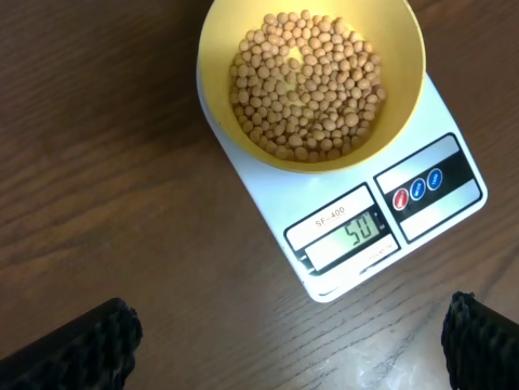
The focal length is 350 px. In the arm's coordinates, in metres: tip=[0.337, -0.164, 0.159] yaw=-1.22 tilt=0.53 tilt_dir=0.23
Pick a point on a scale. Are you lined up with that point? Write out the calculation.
Scale: at (437, 190)
Where the gripper would land: (277, 258)
Offset right in the image ~ 0.114 m
Offset up in the image ~ 0.050 m
Image right, in the arm's axes = (cos(yaw), sin(yaw)) = (cos(-1.22), sin(-1.22)) = (0.344, -0.939)
Image up, in the arm's axes = (-sin(yaw), cos(yaw)) = (0.939, 0.344)
Move = offset right * image right + offset up * image up = 0.114 * (0.344, -0.939) + 0.050 * (0.939, 0.344) = (0.086, -0.090) m
Goal = tip + move = (0.337, -0.164) + (0.086, -0.090) = (0.423, -0.254) m
Length of the move = sqrt(0.086**2 + (-0.090)**2) = 0.124 m
Lined up (within 0.02 m)? 0.124 >= 0.02, so no
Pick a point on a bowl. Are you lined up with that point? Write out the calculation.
Bowl: at (394, 75)
Where the gripper would land: (277, 258)
Offset right in the image ~ 0.068 m
Offset up in the image ~ 0.116 m
Image right, in the arm's axes = (cos(yaw), sin(yaw)) = (cos(-1.22), sin(-1.22)) = (0.344, -0.939)
Image up, in the arm's axes = (-sin(yaw), cos(yaw)) = (0.939, 0.344)
Move = offset right * image right + offset up * image up = 0.068 * (0.344, -0.939) + 0.116 * (0.939, 0.344) = (0.132, -0.024) m
Goal = tip + move = (0.337, -0.164) + (0.132, -0.024) = (0.469, -0.188) m
Length of the move = sqrt(0.132**2 + (-0.024)**2) = 0.134 m
Lined up (within 0.02 m)? 0.134 >= 0.02, so no
